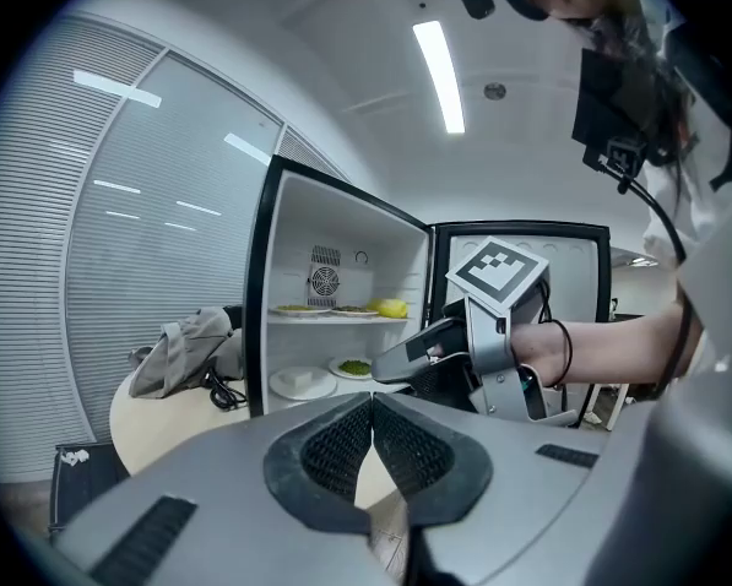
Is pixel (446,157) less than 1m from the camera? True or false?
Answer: False.
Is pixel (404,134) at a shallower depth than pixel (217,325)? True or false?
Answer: False.
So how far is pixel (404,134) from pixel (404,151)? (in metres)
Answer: Approx. 0.389m.
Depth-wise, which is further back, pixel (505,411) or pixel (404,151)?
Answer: Pixel (404,151).
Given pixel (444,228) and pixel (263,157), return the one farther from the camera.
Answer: Pixel (263,157).
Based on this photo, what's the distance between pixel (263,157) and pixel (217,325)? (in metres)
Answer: Approx. 1.349m.
